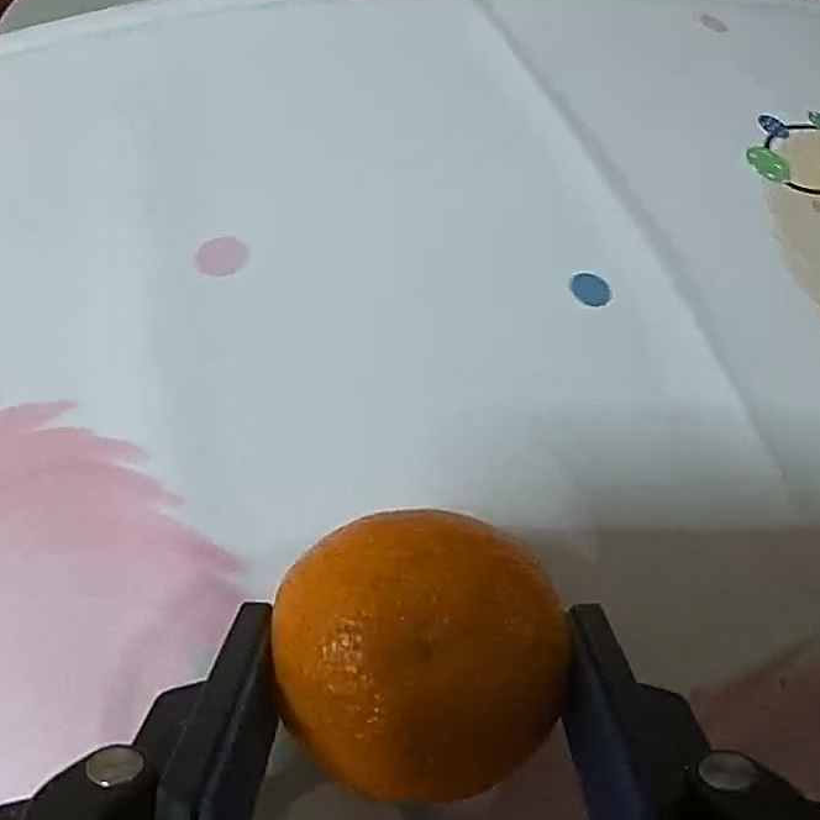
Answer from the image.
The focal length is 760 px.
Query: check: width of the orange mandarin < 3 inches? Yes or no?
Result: Yes
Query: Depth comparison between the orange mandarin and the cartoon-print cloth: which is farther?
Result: The cartoon-print cloth
